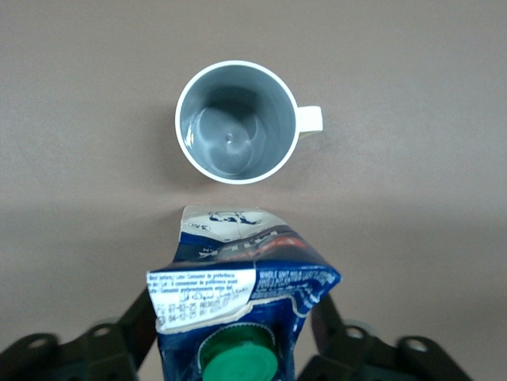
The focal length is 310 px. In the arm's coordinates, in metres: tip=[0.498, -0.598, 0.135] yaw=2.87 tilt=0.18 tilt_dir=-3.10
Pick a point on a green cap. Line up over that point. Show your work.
Green cap: at (238, 352)
Going straight down, the gripper lands at: (236, 310)
Gap right in the picture ≈ -0.004 m
Gap up in the picture ≈ 0.005 m (measured in the arm's xy plane; from this camera angle, the point appears below the landing spot)
Picture right, in the arm's axes = (cos(yaw), sin(yaw)) = (cos(2.87), sin(2.87)) = (-0.963, 0.268)
Picture up, in the arm's axes = (-sin(yaw), cos(yaw)) = (-0.268, -0.963)
Move = gap right × picture right + gap up × picture up = -0.004 × (-0.963, 0.268) + 0.005 × (-0.268, -0.963) = (0.003, -0.006) m
New position = tip + move = (0.498, -0.598) + (0.003, -0.006) = (0.501, -0.604) m
Length of the move = √(0.003² + (-0.006)²) = 0.007 m
Lined up to begin with (within 0.02 m)? 0.007 < 0.02, so yes
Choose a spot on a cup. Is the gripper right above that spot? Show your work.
Cup: at (242, 123)
Going straight down, the gripper lands at: (236, 310)
Gap right in the picture ≈ 0.021 m
Gap up in the picture ≈ 0.124 m
Picture right, in the arm's axes = (cos(yaw), sin(yaw)) = (cos(2.87), sin(2.87)) = (-0.963, 0.268)
Picture up, in the arm's axes = (-sin(yaw), cos(yaw)) = (-0.268, -0.963)
Move = gap right × picture right + gap up × picture up = 0.021 × (-0.963, 0.268) + 0.124 × (-0.268, -0.963) = (-0.053, -0.114) m
New position = tip + move = (0.498, -0.598) + (-0.053, -0.114) = (0.445, -0.712) m
Length of the move = √((-0.053)² + (-0.114)²) = 0.126 m
Lined up (within 0.02 m)? 0.126 ≥ 0.02, so no
